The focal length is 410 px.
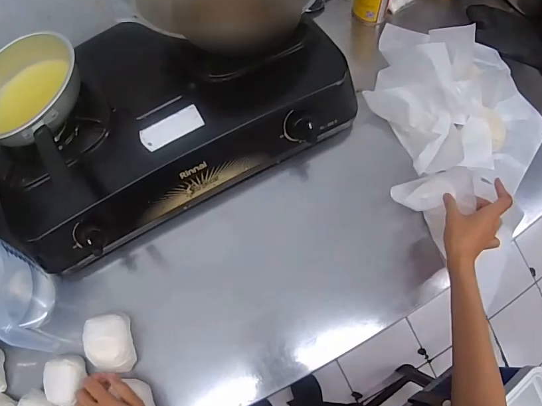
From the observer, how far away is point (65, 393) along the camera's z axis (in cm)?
48.0

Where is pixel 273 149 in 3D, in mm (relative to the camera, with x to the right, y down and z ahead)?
(5, -81, 616)

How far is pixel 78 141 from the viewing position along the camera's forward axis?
1.892ft

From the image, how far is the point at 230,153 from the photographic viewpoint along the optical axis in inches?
22.88

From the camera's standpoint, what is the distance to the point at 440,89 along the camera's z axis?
0.615 metres

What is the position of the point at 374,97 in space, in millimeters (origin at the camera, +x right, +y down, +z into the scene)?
(175, -179, 653)

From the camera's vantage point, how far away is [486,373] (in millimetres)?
375

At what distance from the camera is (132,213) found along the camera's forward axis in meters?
0.558

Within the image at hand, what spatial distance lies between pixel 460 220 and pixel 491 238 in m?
0.063

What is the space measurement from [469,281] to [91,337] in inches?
20.13

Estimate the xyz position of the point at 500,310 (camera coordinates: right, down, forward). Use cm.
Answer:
(89.0, 37.3, 134.5)

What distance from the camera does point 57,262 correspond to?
0.554 m

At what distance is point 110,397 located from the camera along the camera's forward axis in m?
0.470

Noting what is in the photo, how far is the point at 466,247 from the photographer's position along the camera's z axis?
0.479 meters
